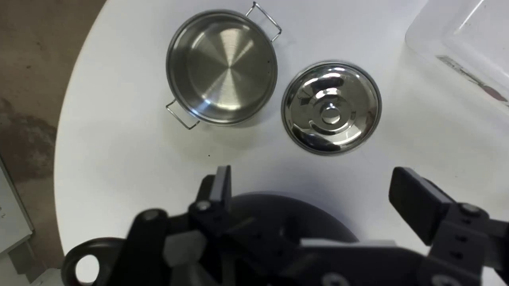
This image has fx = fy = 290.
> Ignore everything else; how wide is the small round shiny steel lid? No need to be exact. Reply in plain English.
Best guess: 9 cm.
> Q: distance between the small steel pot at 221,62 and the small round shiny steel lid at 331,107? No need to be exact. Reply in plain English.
~12 cm
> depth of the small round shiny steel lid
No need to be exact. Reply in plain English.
I'd say 28 cm.
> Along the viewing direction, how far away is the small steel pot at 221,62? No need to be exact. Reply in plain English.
About 29 cm.
